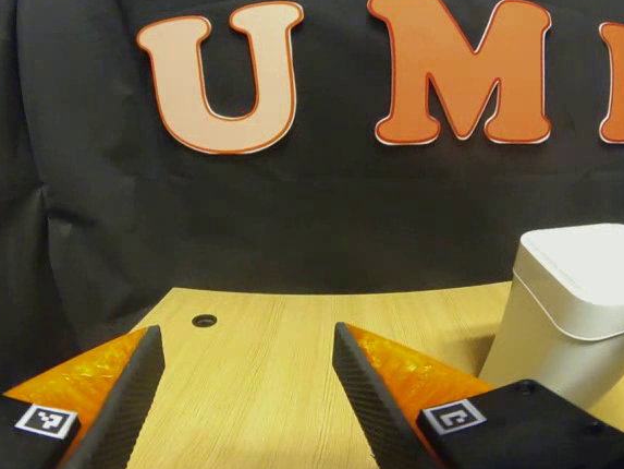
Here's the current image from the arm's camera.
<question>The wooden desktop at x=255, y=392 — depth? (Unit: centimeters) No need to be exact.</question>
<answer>46 cm</answer>
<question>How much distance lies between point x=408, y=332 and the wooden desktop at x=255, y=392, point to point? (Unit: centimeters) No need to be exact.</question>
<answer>28 cm</answer>
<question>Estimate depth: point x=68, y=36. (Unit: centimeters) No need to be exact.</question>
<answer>42 cm</answer>
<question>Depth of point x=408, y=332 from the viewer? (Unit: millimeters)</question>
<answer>587 mm</answer>
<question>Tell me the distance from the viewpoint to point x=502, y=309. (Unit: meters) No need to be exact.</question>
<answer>0.61 m</answer>
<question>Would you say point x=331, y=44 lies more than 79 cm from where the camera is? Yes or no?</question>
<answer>no</answer>
